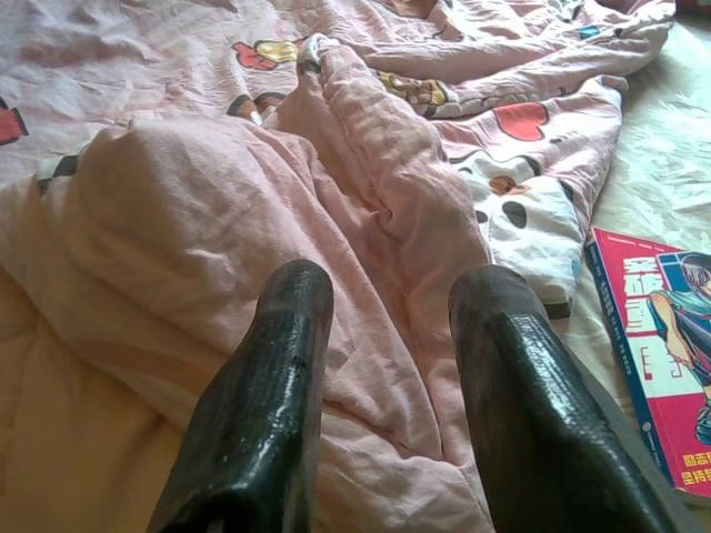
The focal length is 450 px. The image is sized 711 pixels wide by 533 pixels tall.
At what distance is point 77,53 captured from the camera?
0.359m

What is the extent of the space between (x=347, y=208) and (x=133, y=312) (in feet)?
0.337

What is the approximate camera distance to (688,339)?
0.260 m

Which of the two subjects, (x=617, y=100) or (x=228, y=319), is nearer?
(x=228, y=319)

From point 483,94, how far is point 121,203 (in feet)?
1.140

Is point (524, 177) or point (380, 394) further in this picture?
point (524, 177)

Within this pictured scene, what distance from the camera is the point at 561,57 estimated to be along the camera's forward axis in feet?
1.483

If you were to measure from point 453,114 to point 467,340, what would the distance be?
0.345 meters

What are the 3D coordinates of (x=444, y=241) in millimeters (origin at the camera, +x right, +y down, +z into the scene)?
(40, -11, 204)

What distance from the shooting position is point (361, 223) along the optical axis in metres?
0.211

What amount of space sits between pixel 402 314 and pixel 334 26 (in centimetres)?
38.0

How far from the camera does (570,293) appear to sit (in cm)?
23.8

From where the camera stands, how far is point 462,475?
0.173 meters

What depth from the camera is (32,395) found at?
0.575 feet

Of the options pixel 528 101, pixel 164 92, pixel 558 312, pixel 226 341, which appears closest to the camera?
pixel 226 341

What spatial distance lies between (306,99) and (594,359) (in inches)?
8.91

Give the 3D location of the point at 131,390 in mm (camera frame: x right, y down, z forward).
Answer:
(-87, 48, 173)

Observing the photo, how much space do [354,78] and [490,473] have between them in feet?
0.742

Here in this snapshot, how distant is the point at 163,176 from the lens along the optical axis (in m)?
0.149

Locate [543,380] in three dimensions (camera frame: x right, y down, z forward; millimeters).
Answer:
(25, 15, 60)

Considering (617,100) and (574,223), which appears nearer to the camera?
(574,223)

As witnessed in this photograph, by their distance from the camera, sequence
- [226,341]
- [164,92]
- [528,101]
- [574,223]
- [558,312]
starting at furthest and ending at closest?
1. [528,101]
2. [164,92]
3. [574,223]
4. [558,312]
5. [226,341]

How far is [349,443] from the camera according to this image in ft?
0.536
